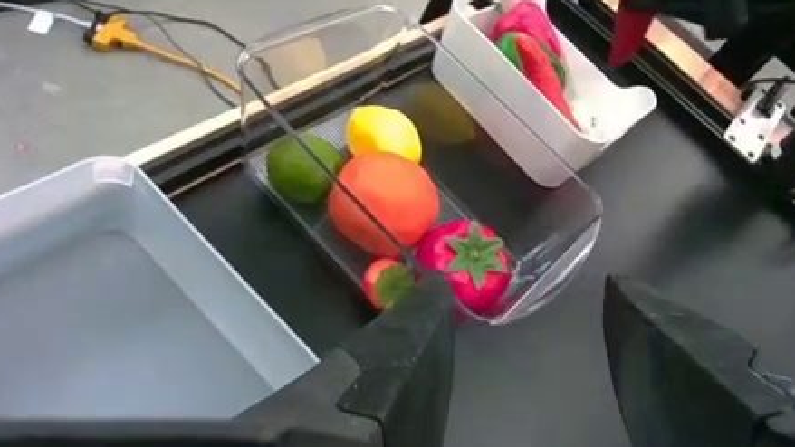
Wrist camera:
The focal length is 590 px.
Find the distance between the green cap and the camera. 39.4 cm
Distance between end-effector fingertips and the yellow lemon? 35.8 cm
Is it a move to the right to line the TCP up with the round orange fruit? Answer yes or no. no
lateral offset of the green cap from the gripper fingers? 1.4 cm to the left
How far should the end effector advance along its axis to be level with the round orange fruit? 27.1 cm
